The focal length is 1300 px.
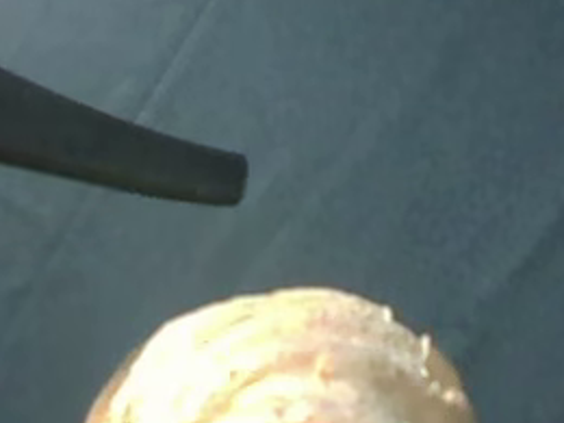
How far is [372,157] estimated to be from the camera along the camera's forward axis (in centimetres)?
44.1

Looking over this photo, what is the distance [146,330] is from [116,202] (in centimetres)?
6.4

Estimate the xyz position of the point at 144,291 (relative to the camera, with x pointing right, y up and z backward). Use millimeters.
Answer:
(-51, -30, -479)

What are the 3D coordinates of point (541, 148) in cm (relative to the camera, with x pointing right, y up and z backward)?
(7.9, 1.9, -40.2)

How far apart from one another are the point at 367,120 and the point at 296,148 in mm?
30

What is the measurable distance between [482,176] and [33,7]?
278 millimetres

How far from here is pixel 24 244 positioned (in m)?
0.533

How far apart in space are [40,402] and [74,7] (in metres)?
0.191

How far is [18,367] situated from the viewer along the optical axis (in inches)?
19.76

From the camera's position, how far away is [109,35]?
562 mm

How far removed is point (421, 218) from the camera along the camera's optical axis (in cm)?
41.7

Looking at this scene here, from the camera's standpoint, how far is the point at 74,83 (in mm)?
561

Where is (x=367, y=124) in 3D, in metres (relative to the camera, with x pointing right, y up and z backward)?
(0.029, 0.030, -0.449)

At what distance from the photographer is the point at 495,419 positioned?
36.9 cm

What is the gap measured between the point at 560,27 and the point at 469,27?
0.034 m

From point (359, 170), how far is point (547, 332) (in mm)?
98

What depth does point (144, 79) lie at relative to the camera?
1.752ft

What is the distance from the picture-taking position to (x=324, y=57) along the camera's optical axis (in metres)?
0.476
